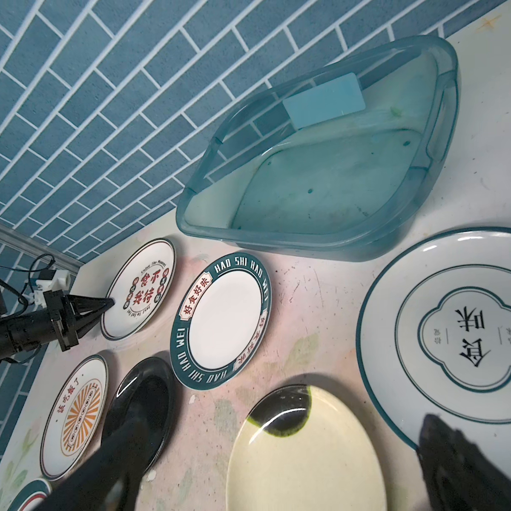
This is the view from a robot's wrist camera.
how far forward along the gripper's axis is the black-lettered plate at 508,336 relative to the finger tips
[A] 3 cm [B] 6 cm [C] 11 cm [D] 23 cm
[C] 11 cm
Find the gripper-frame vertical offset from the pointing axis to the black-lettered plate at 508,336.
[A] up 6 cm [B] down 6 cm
[B] down 6 cm
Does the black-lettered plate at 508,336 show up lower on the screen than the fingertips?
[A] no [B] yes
[A] no
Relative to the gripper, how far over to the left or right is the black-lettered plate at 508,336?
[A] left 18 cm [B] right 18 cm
[B] right 18 cm
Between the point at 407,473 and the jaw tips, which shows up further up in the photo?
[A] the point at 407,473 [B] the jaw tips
[B] the jaw tips
